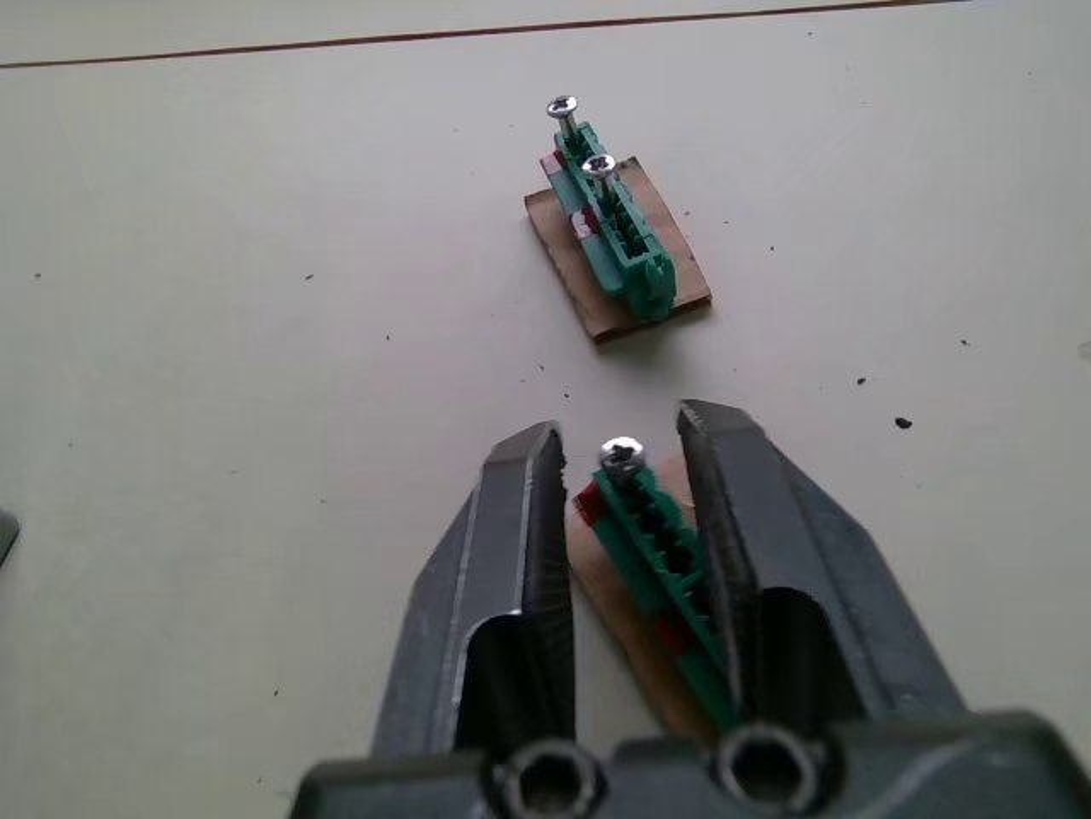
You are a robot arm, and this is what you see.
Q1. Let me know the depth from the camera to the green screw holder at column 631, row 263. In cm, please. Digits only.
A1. 12.2

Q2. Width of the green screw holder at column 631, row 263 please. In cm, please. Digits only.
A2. 1.3

